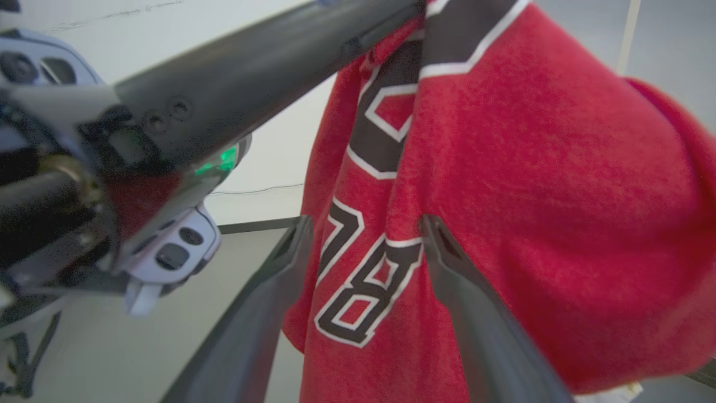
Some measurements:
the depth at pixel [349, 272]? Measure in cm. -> 11.6
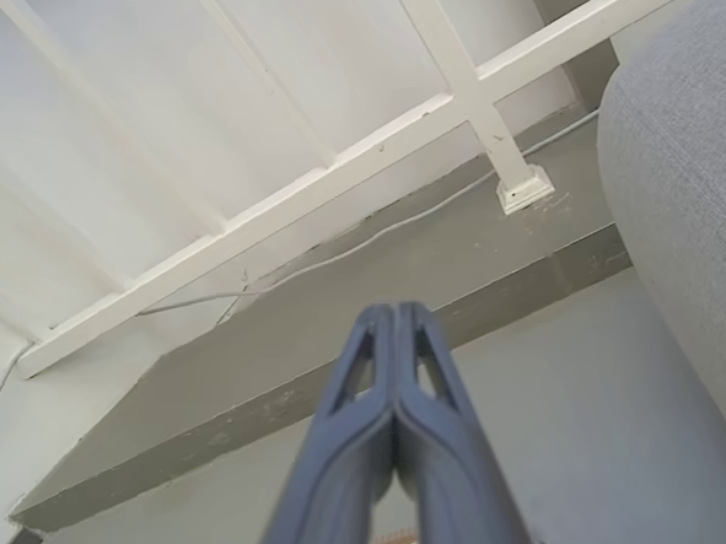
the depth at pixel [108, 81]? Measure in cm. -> 95.9
